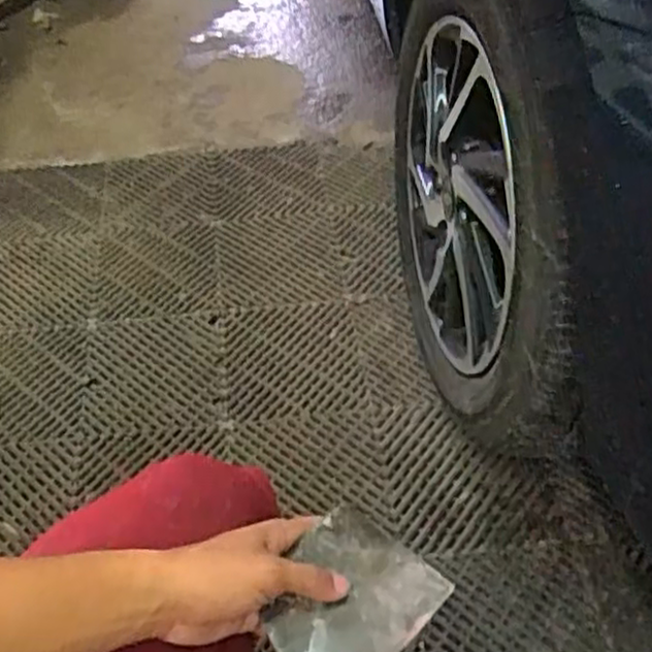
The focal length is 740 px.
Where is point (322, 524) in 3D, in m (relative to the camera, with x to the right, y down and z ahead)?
(-0.004, 0.151, 0.585)

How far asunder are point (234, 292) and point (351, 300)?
18.5cm

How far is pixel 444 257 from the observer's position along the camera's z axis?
0.93 m

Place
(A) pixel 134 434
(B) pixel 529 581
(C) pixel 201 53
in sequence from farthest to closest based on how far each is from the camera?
1. (C) pixel 201 53
2. (A) pixel 134 434
3. (B) pixel 529 581

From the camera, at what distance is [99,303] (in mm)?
1151

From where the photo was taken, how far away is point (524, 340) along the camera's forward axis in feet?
2.30

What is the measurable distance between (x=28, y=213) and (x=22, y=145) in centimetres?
20.4

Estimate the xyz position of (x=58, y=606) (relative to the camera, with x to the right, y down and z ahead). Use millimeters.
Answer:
(-167, 174, 463)

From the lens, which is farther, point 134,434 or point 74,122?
point 74,122

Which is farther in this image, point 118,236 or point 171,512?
point 118,236

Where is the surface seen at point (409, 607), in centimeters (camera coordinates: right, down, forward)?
(5.8, 20.2, 56.6)

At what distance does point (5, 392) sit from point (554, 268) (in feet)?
2.57

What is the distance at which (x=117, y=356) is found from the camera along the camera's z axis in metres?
1.09

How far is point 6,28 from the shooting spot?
1.67m

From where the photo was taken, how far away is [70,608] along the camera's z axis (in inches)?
18.42

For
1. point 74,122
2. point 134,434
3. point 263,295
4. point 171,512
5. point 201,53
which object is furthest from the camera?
point 201,53

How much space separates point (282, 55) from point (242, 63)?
0.09 meters

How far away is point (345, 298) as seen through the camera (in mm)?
1167

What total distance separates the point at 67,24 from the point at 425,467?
1.36 meters

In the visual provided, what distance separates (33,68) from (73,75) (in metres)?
0.10

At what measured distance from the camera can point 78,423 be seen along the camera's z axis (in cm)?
101.6

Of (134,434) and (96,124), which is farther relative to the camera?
(96,124)

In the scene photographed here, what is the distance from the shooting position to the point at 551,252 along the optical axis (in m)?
0.63
